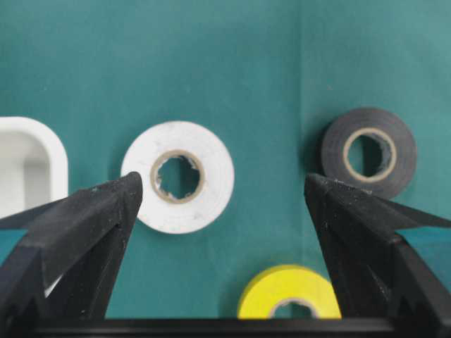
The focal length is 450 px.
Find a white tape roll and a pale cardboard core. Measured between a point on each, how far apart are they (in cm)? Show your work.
White tape roll: pixel (176, 139), depth ≈ 30.7 cm
Pale cardboard core: pixel (378, 135), depth ≈ 31.4 cm
Difference across the image ≈ 14.1 cm
Depth difference = 31.4 - 30.7 = 0.7 cm
Straight-line distance = sqrt(difference across the image^2 + depth difference^2) = sqrt(14.1^2 + 0.7^2) = 14.1 cm
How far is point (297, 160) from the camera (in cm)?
32.7
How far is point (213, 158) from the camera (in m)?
0.307
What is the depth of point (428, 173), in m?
0.330
